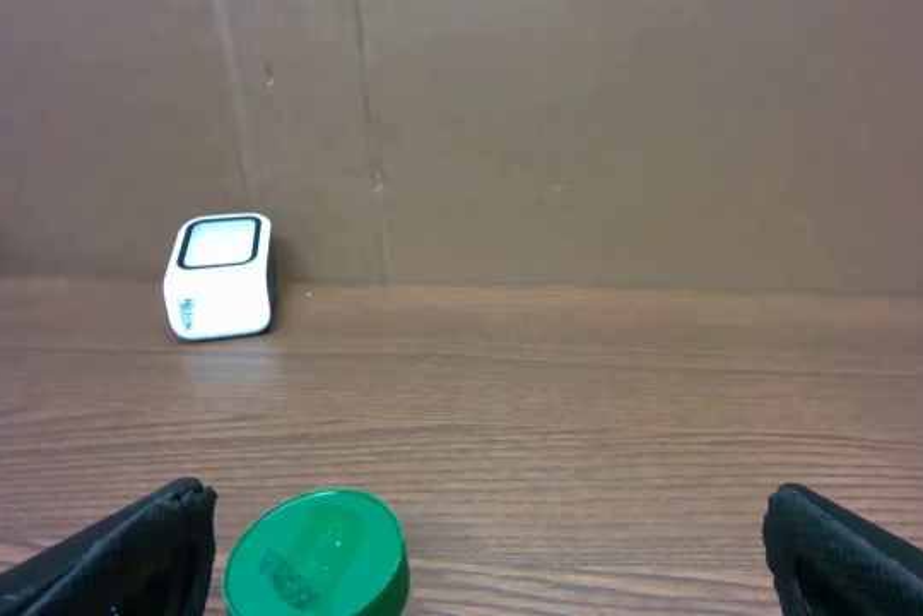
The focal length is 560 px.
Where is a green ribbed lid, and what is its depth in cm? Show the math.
Location: (318, 558)
Endpoints: (233, 552), (404, 552)
Size in the image = 404 - 233 = 171 px
Real size ≈ 6.5 cm
Depth = focal length × real size / size in the image = 560 × 6.5 / 171 = 21.3 cm
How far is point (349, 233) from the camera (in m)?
0.629
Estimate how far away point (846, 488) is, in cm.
34.7
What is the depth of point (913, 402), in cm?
42.9
